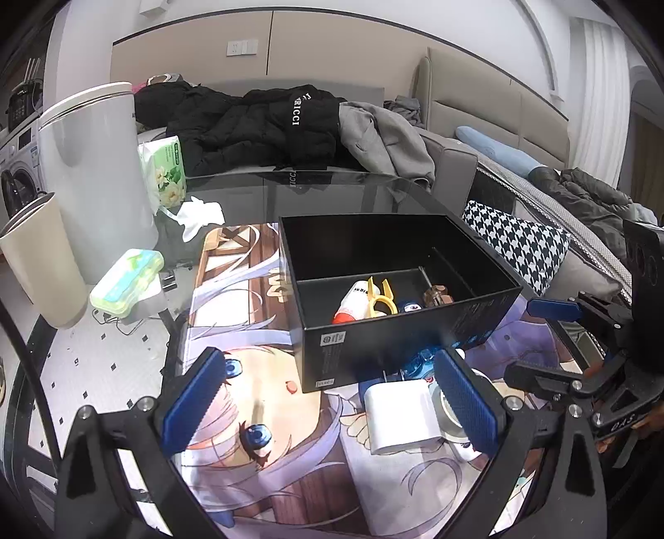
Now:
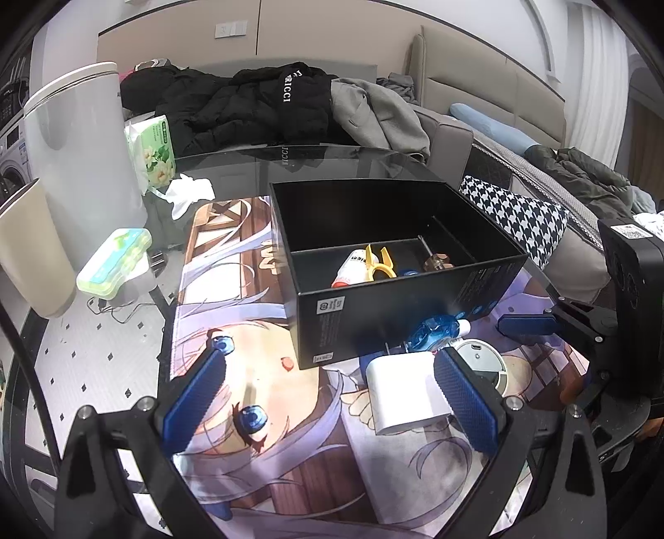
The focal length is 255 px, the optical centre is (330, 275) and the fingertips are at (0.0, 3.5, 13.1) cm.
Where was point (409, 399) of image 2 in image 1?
[404, 421]
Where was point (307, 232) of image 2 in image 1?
[313, 263]
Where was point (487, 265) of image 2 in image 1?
[482, 300]
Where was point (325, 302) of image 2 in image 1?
[328, 336]
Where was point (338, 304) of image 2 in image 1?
[340, 338]
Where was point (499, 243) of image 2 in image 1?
[497, 276]
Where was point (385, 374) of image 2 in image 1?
[382, 400]
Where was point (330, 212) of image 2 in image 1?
[335, 244]
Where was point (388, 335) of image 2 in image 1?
[385, 363]
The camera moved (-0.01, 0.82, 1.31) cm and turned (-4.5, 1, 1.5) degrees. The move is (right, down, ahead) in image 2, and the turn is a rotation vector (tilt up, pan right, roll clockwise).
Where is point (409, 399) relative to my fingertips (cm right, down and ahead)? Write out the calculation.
Same point in image 1: (404, 421)
Lens distortion: too large to triangulate
Estimated depth ≈ 12.2 cm
Right of the camera ≈ 4.3 cm
Down from the camera ≈ 6.7 cm
Offset = (right, down, depth) - fingertips = (4.3, 6.7, 12.2) - (0.0, 3.5, 13.1) = (4.3, 3.2, -0.9) cm
If I closed now, would that point be between the fingertips? no
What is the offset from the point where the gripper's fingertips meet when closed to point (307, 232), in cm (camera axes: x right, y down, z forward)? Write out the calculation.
Same point in image 1: (313, 263)
Lens distortion: small
With the camera's turn undone = (313, 263) rotated by (4.5, -1, -1.5) degrees = (308, 243)
Parallax in y = 243 - 232 = 11 px
Pixels from centre = 243 - 275 = -32 px
Depth = (focal length × move down - pixels from centre × move ahead) / parallax = (255 × 0.82 - (-32) × 1.31) / 11 = (209.1 - (-41.92)) / 11 = 251.02 / 11 = 22.8 cm
Right of the camera = (x - centre x) × depth / focal length = (307 - 330) × 22.8 / 255 = -2.1 cm
Down from the camera = (y - centre y) × depth / focal length = (232 - 275) × 22.8 / 255 = -3.8 cm
Offset = (right, down, depth) - fingertips = (-2.1, -3.8, 22.8) - (0.0, 3.5, 13.1) = (-2.1, -7.3, 9.7) cm
If I closed now, would that point be between the fingertips? no
